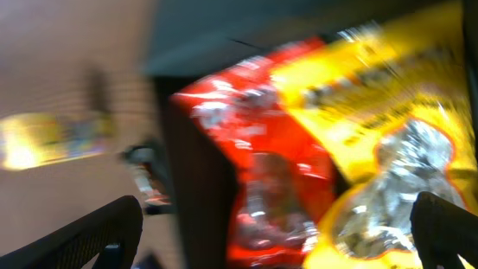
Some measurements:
<question>Scrolling through this picture from its upper end, which of the red packet seen at (279, 157) or the yellow packet seen at (375, 94) do you come across first?</question>
<answer>the yellow packet</answer>
<question>After a pan to centre the yellow packet seen at (375, 94) that stops halfway, on which side of centre does the yellow packet seen at (375, 94) remain, left or right?</question>
<answer>right</answer>
<question>If the gripper ignored the item closer to the image's top edge, which of the yellow packet seen at (375, 94) or the red packet seen at (279, 157) would it pick?</question>
<answer>the red packet</answer>
<question>After swapping the positions of the red packet seen at (279, 157) and the yellow packet seen at (375, 94) in an editor, which side of the red packet seen at (279, 157) is the yellow packet seen at (375, 94) on, left or right?</question>
<answer>left</answer>
